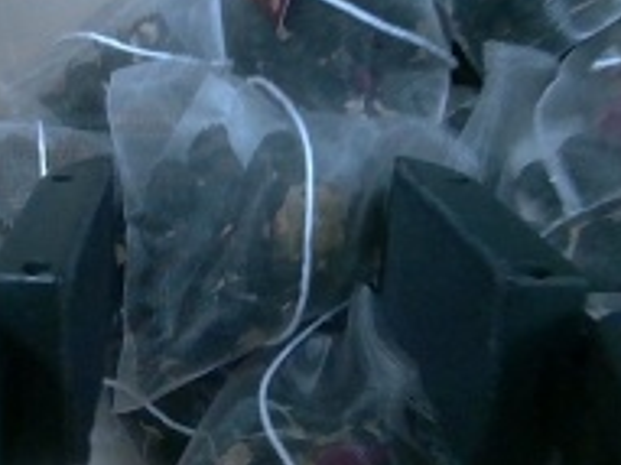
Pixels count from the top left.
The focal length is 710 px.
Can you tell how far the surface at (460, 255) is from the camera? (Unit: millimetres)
Its depth is about 79 millimetres.
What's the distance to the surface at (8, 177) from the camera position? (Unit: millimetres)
I'd say 99 millimetres.
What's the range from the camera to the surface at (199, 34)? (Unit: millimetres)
It's about 122 millimetres away.
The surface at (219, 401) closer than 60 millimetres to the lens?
no
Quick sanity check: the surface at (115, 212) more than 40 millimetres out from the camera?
yes
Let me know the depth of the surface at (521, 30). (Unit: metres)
That's 0.120 metres.
